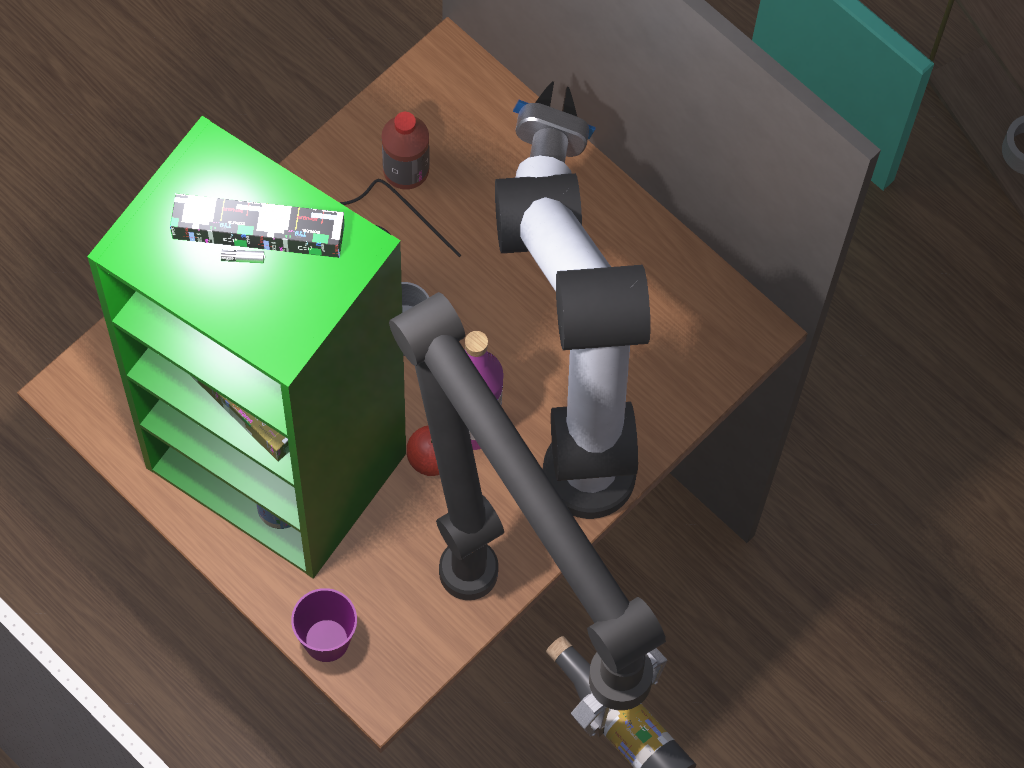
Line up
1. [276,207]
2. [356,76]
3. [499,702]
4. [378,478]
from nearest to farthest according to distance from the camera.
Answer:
[276,207] → [378,478] → [499,702] → [356,76]

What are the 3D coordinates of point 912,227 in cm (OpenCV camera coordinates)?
(73.0, -28.5, 505.4)

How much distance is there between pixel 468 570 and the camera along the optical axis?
12.277ft

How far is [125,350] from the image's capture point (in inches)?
137.09

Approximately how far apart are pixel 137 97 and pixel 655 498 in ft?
4.003

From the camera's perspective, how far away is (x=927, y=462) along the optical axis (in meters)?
4.882

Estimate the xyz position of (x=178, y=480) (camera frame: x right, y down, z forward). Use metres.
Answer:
(-0.463, 0.134, 3.855)

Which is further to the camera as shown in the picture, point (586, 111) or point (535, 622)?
point (535, 622)

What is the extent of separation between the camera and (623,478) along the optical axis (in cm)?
384.8

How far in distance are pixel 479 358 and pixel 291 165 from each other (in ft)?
1.871

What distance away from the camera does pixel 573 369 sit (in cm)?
357.6

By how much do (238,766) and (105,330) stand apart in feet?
3.299

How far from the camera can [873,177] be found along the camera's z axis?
5.068m

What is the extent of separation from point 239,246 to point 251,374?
19.6 centimetres

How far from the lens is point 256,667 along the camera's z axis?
15.454ft

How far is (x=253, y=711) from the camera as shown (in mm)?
4681

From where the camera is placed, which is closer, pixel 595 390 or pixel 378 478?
pixel 595 390
